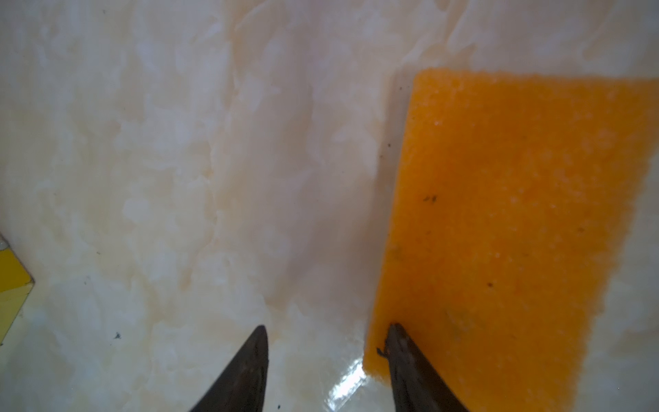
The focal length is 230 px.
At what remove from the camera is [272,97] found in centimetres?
11.3

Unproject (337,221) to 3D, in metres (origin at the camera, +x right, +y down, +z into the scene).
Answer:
(0.005, 0.007, 0.111)

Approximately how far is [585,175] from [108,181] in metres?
0.238

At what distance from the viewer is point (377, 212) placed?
0.107 meters

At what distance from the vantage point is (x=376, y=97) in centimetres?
10.2

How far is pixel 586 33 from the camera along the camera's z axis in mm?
84

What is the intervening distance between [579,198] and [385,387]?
112 millimetres

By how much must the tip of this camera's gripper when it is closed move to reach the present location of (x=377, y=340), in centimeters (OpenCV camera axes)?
(2.5, 0.9, 1.5)

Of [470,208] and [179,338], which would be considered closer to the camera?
[470,208]

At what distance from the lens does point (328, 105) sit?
0.107 m

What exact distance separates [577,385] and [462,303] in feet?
0.171

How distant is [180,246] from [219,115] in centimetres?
7.4

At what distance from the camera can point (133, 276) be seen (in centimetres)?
14.5

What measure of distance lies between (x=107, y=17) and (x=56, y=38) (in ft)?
0.138

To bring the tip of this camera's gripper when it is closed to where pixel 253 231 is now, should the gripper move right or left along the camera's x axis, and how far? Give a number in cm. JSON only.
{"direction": "left", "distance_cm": 3.8}

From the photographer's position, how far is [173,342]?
143 mm

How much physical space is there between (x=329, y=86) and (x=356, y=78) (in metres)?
0.013

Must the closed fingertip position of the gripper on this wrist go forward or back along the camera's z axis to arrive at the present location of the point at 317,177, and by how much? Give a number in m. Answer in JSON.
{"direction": "forward", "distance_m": 0.017}

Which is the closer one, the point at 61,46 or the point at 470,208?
the point at 470,208

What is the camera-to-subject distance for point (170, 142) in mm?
130

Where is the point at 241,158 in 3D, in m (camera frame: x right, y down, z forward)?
(-0.045, -0.023, 0.120)

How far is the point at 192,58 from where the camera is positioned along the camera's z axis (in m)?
0.122

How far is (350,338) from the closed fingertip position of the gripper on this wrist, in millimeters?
27

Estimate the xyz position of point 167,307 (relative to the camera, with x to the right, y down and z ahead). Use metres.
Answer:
(-0.098, 0.057, 0.141)
